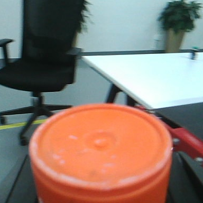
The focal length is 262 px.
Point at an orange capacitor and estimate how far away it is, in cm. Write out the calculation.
Pixel: (101, 156)
Opposite edges: (31, 169), (170, 169)
Apparent span = 170 − 31 = 139 px
Actual span ≈ 4.1 cm
Depth = focal length × actual span ÷ apparent span = 262 × 4.1 ÷ 139 = 7.7 cm
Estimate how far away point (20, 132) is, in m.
2.178
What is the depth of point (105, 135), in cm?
8.6
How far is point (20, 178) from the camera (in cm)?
9.2
